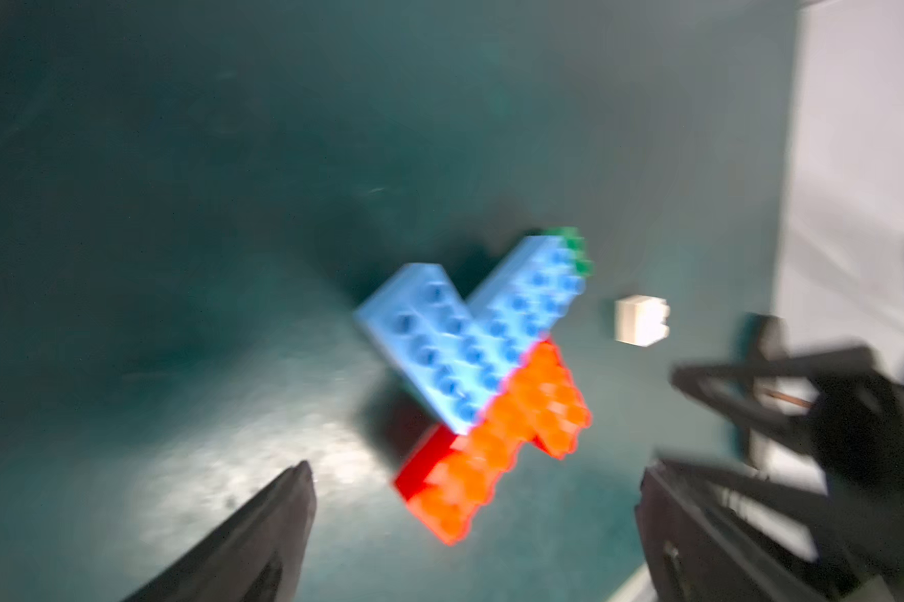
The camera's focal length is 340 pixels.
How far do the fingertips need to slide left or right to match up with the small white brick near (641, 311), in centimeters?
My estimate is 12.7 cm right.
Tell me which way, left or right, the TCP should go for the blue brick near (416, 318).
For the blue brick near (416, 318), it's left.
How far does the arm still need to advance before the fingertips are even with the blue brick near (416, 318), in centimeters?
About 4.8 cm along the axis.
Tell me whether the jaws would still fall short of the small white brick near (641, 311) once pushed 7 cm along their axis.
Yes
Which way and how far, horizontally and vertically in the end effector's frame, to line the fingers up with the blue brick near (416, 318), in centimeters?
Move the gripper 2.3 cm left and 2.5 cm up.
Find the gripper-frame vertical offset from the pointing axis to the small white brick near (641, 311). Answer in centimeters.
It's 4.1 cm down.
